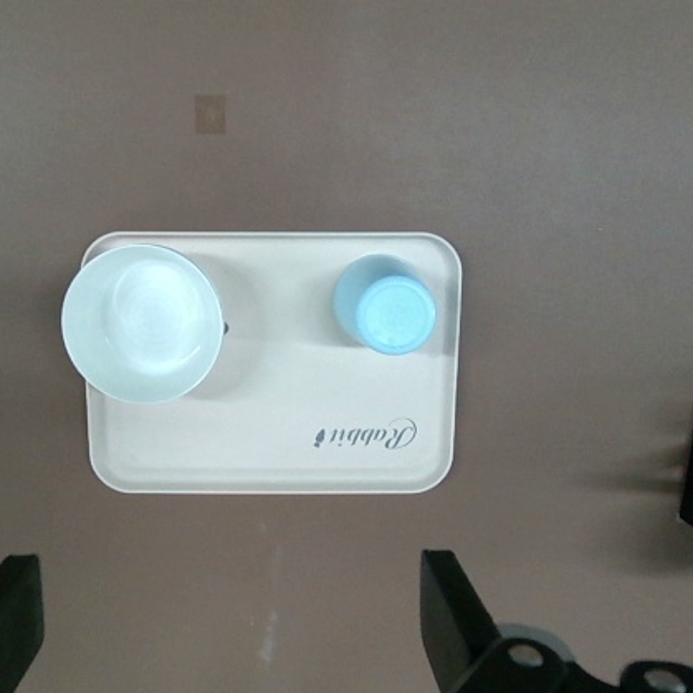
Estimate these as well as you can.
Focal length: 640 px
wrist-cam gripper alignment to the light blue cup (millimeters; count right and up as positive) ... (86, 48)
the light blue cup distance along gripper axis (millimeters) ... 278
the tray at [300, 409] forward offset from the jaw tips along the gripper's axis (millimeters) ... 377
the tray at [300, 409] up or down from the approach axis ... down
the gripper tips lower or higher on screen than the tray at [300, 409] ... lower
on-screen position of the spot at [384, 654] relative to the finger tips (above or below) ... below
